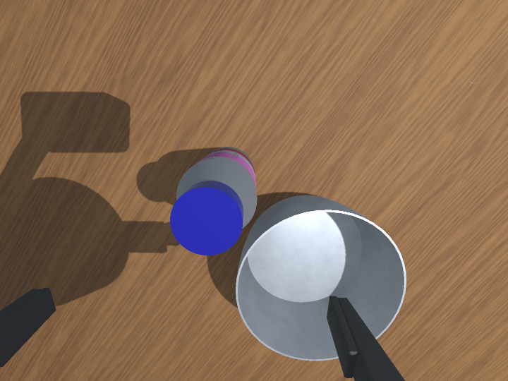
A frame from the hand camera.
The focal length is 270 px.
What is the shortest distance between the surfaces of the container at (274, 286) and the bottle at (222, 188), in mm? 16
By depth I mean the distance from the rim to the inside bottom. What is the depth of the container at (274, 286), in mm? 56
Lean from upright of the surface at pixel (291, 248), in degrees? 90
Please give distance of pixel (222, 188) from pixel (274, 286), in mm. 159
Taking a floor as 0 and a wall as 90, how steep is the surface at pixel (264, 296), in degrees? 80
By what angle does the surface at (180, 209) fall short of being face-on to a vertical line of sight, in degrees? 0
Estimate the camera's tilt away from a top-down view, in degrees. 14
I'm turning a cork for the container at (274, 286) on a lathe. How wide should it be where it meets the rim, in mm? 111
